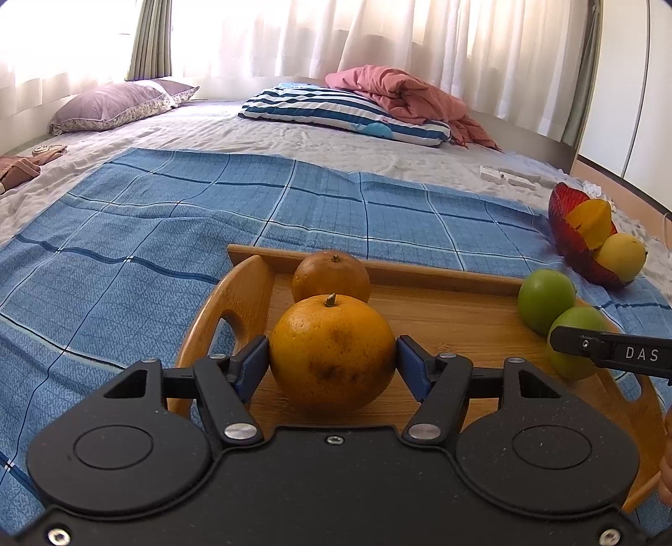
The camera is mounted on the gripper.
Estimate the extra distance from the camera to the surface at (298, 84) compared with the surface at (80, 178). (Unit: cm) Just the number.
70.7
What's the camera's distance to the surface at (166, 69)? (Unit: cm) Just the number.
115.6
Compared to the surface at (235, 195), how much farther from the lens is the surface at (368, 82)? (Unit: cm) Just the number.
55.5
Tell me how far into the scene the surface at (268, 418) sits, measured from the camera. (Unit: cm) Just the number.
15.6
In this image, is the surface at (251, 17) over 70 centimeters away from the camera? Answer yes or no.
yes
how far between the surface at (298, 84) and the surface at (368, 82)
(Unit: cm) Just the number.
33.6
